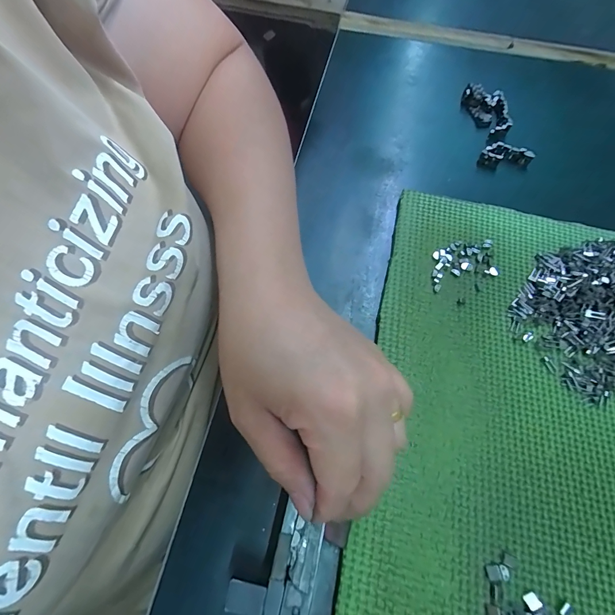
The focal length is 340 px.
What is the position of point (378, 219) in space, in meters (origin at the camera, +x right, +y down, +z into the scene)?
(0.060, -0.074, 0.287)

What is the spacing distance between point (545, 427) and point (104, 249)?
0.263 metres

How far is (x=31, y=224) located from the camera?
0.130m

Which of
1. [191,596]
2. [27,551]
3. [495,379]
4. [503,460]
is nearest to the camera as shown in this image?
[27,551]

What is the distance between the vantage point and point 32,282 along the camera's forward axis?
12.9 centimetres

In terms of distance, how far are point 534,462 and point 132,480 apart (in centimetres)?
22.3

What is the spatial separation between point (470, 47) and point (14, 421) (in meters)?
0.553

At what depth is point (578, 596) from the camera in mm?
177

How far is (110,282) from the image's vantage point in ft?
0.459

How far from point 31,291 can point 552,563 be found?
0.283 meters

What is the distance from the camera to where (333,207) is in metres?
0.291

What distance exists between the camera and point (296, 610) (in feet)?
0.506

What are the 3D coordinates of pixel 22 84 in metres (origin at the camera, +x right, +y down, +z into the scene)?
(-0.103, -0.081, 0.122)

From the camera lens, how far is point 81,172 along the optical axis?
0.135 meters

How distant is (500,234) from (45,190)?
0.294 meters

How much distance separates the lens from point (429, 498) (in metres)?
0.193

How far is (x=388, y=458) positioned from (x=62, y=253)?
159mm

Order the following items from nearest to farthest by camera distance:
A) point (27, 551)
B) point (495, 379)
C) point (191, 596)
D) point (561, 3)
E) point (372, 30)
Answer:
point (27, 551) → point (191, 596) → point (495, 379) → point (372, 30) → point (561, 3)

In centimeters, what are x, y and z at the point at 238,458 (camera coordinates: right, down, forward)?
(-4.1, 9.0, 20.3)

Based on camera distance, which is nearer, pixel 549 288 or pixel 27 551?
pixel 27 551

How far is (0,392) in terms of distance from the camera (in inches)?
4.90

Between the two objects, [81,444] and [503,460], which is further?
[503,460]

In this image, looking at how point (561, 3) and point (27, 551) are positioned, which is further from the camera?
point (561, 3)
